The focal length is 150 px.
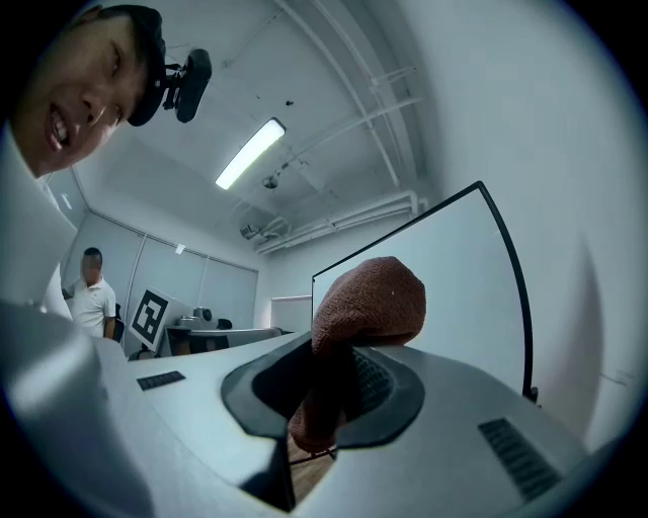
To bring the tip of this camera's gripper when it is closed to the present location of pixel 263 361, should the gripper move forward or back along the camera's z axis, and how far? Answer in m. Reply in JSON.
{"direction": "back", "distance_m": 0.043}

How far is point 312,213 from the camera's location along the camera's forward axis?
3257mm

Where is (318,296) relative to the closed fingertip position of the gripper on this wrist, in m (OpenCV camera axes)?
(-0.049, 0.250, 1.061)

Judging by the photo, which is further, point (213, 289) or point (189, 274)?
point (213, 289)

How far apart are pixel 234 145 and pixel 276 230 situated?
180.7cm

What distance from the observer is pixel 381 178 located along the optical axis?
7.796 ft

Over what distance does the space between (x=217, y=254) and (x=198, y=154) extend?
191.1 cm

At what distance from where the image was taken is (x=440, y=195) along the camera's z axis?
1827mm

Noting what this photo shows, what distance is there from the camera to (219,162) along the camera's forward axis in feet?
6.81

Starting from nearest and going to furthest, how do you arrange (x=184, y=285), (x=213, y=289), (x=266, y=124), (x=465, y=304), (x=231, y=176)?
1. (x=465, y=304)
2. (x=266, y=124)
3. (x=231, y=176)
4. (x=184, y=285)
5. (x=213, y=289)

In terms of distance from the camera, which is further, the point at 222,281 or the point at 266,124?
the point at 222,281

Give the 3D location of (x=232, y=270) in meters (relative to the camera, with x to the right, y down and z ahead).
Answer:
(-1.974, 0.263, 2.933)

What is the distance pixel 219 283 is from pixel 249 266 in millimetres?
809

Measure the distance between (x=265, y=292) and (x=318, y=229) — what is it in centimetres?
201.9

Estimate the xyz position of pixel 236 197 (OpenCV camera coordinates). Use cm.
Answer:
(-198.8, -135.0, 299.0)

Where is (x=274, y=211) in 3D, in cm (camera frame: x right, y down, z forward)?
(-118.3, -108.2, 337.9)

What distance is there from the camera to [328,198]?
116.93 inches

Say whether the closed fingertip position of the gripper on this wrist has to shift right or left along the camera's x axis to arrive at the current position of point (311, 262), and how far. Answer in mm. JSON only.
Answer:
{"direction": "left", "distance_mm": 279}

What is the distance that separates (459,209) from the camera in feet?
1.26

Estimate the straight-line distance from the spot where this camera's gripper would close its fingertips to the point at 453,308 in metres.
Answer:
0.47

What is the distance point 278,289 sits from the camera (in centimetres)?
338.7

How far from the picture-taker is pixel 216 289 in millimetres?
2560

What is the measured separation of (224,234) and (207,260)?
701 millimetres

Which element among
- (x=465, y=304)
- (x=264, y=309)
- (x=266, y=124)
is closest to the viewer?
(x=465, y=304)

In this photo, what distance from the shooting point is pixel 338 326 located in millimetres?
93

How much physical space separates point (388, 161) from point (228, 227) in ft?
10.84
